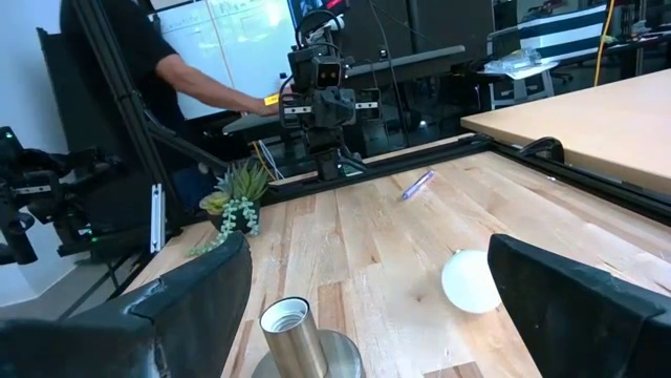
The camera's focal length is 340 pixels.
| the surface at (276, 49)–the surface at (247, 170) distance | 2.16 m |
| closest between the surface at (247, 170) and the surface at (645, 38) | The surface at (247, 170) |
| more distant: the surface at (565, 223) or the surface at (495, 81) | The surface at (495, 81) |
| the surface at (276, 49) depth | 2.53 m |
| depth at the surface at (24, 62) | 2.15 m |
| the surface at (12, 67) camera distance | 2.07 m |
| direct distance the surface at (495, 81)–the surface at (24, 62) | 2.93 m |
